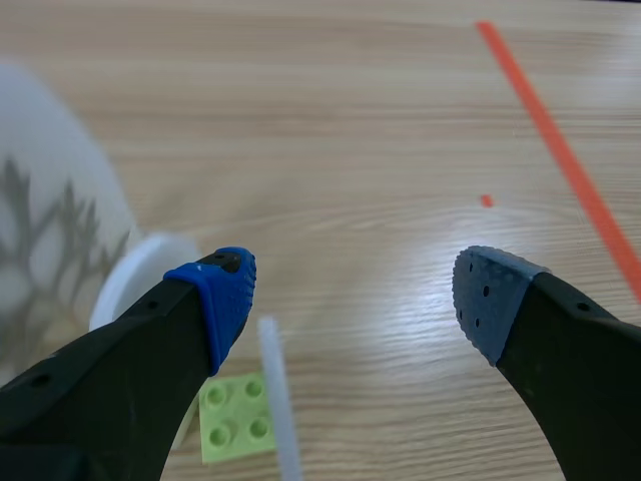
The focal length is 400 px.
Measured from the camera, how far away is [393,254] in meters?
0.24

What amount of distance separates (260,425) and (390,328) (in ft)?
0.27

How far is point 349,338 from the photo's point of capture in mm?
212

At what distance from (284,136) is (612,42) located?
0.35m

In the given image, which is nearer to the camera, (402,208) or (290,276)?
(290,276)

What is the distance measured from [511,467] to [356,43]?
0.33 metres

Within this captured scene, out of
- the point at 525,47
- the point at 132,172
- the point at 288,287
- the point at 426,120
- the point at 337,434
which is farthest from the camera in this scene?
the point at 525,47

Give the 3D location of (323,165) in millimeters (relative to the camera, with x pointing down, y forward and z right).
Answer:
(-56, 268, -1)

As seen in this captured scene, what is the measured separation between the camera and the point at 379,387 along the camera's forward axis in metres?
0.20

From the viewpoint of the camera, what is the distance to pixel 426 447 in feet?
0.62

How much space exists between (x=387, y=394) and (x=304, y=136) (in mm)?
179

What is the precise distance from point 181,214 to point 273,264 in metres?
0.07

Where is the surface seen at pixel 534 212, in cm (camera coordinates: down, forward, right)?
(-2.4, 26.9, 14.5)

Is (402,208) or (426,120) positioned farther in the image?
(426,120)

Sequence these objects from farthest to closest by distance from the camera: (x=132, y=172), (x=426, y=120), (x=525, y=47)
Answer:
(x=525, y=47) > (x=426, y=120) > (x=132, y=172)

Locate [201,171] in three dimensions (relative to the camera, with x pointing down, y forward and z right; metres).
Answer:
(-0.049, 0.255, -0.079)

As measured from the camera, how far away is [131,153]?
0.840 feet

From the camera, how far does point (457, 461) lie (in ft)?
0.62

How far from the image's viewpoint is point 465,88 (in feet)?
1.07

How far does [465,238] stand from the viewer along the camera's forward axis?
25.2 centimetres

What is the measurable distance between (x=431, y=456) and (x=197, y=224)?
0.581ft

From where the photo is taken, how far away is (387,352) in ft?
0.69

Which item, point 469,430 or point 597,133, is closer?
point 469,430
